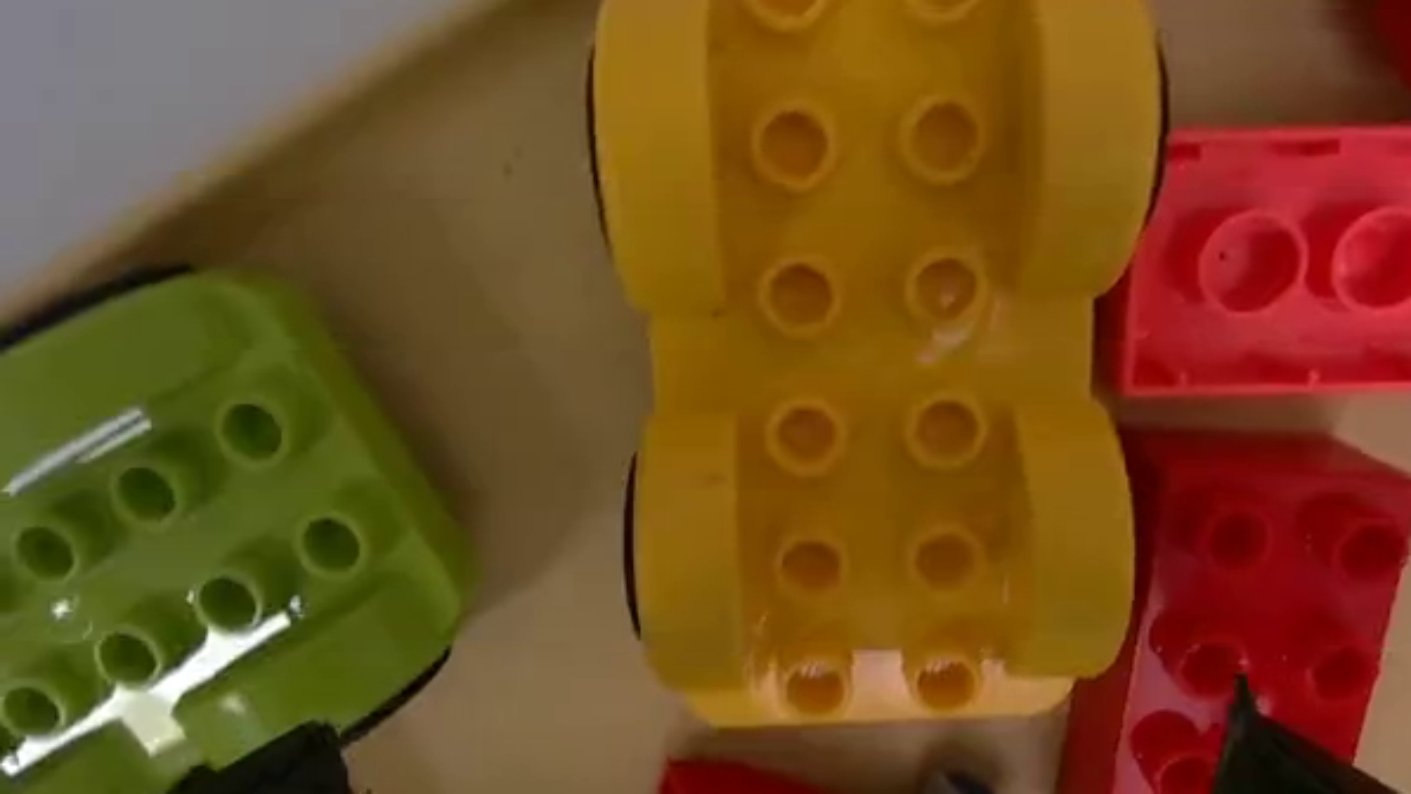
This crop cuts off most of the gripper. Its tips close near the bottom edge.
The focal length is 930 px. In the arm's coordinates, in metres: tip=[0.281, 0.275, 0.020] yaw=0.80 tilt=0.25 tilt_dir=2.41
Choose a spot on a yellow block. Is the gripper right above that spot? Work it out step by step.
Yellow block: at (880, 119)
Going straight down, the gripper lands at: (782, 679)
Error right in the image ≈ 0.012 m
Error up in the image ≈ 0.066 m
Image right, in the arm's axes = (cos(yaw), sin(yaw)) = (cos(0.80), sin(0.80)) = (0.697, 0.717)
Image up, in the arm's axes = (-sin(yaw), cos(yaw)) = (-0.717, 0.697)
Move = error right × image right + error up × image up = 0.012 × (0.697, 0.717) + 0.066 × (-0.717, 0.697) = (-0.039, 0.055) m
Target = tip + move = (0.281, 0.275) + (-0.039, 0.055) = (0.242, 0.330) m
Length of the move = √((-0.039)² + 0.055²) = 0.067 m
Lined up (within 0.02 m)? 0.067 ≥ 0.02, so no
